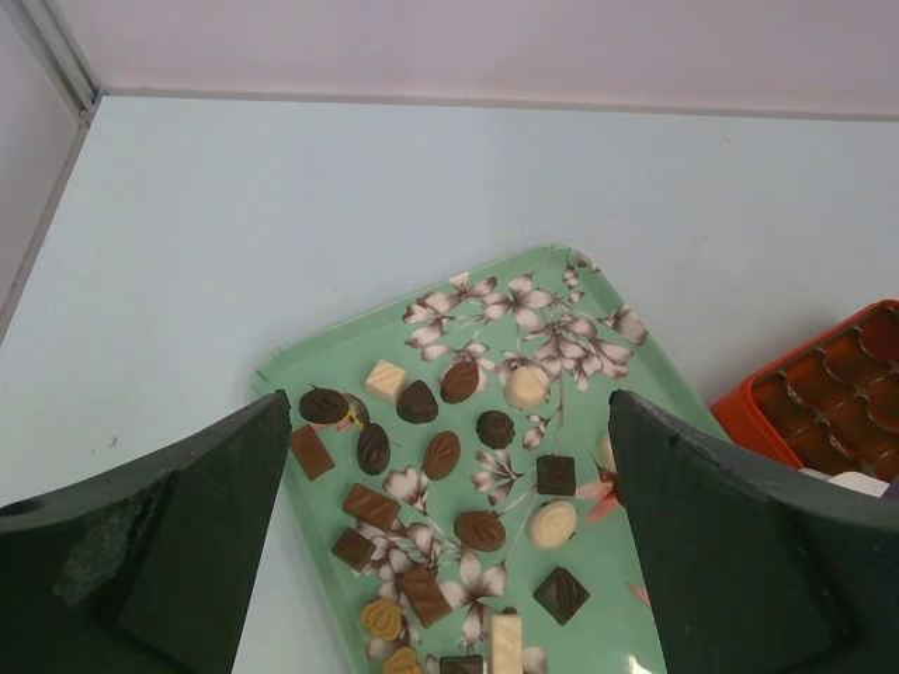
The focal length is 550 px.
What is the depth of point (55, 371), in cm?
41.4
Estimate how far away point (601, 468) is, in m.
0.405
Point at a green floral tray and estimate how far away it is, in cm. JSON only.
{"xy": [541, 308], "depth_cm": 47.1}
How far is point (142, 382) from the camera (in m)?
0.415
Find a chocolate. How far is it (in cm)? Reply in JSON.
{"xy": [559, 593], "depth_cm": 35.5}
